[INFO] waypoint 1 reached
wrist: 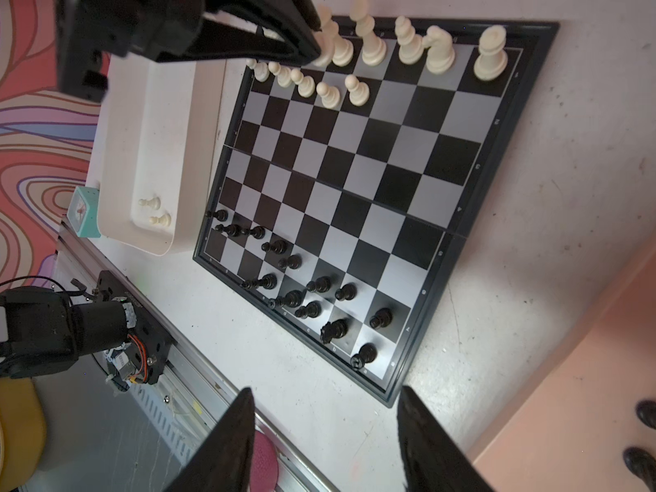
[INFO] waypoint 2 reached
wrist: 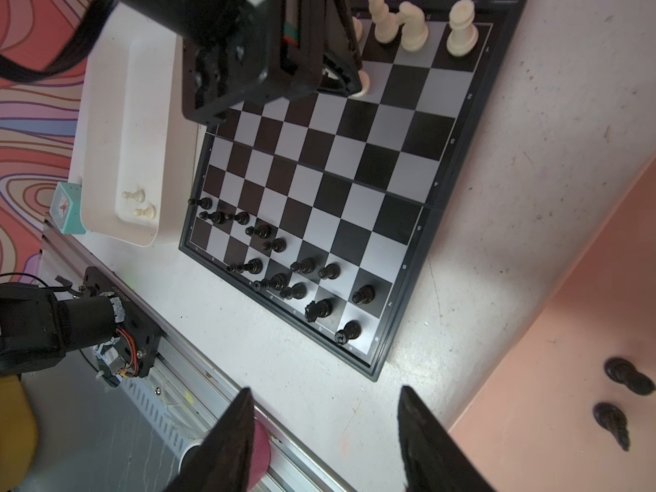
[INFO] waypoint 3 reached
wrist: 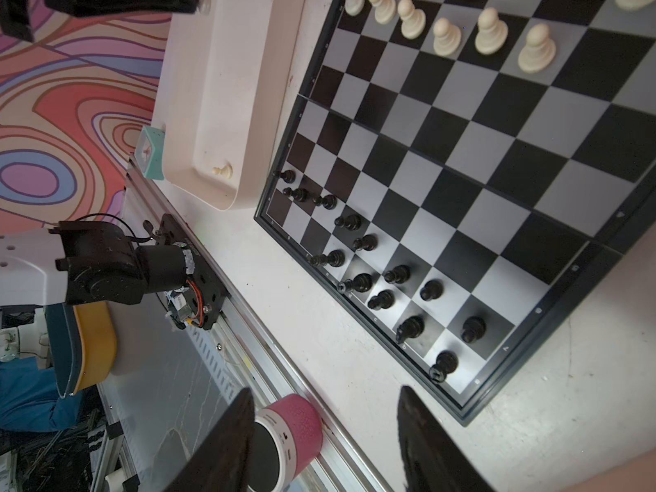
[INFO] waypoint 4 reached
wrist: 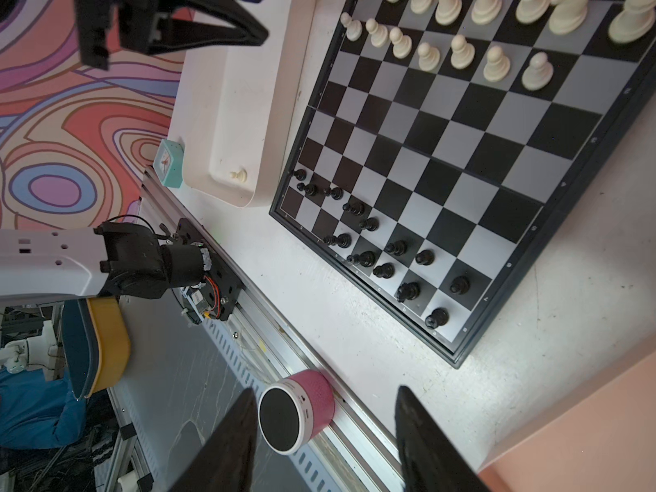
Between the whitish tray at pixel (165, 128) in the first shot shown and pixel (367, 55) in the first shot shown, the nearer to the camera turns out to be pixel (367, 55) in the first shot shown.
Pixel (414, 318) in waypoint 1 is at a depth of 194 mm.
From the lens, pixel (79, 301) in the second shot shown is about 356 mm away.
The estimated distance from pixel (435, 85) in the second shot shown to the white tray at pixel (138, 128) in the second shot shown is 393 mm.
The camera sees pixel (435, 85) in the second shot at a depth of 186 mm.
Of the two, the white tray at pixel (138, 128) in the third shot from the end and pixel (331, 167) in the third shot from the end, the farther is the white tray at pixel (138, 128) in the third shot from the end.
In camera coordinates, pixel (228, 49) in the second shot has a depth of 109 mm.
